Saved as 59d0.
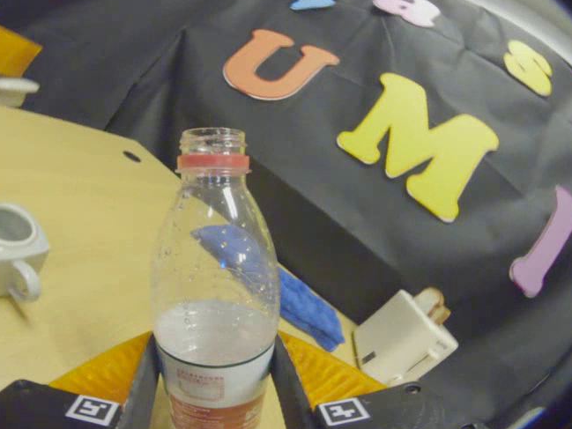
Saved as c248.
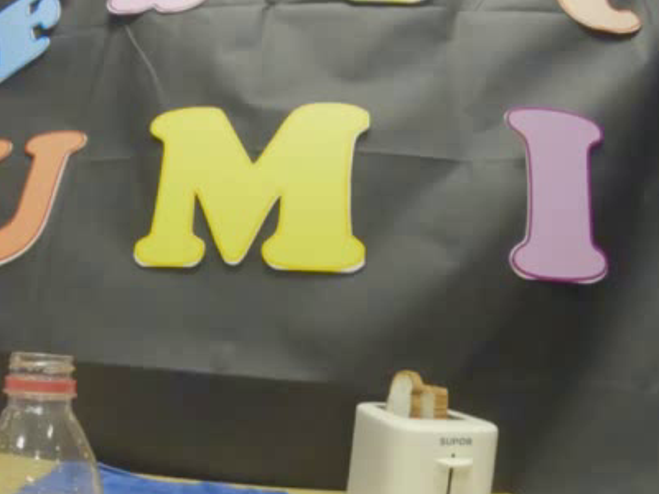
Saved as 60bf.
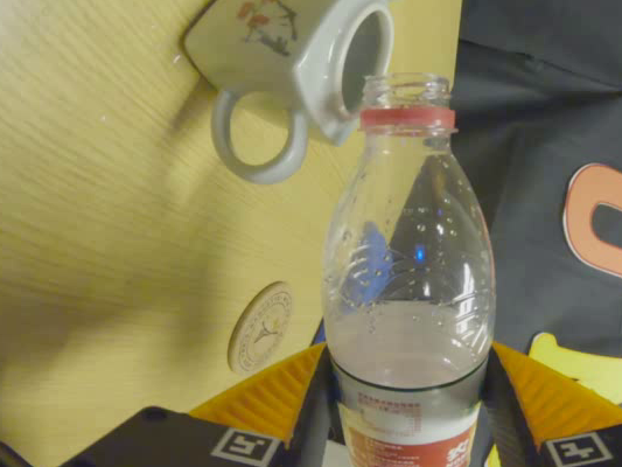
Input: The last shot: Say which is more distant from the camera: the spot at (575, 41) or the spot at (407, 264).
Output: The spot at (575, 41).
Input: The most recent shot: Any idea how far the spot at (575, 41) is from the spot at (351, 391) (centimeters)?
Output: 90.2 cm.
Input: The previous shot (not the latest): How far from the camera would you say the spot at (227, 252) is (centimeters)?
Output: 81.2 cm.
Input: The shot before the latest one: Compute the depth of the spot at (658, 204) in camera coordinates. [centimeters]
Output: 77.4 cm.
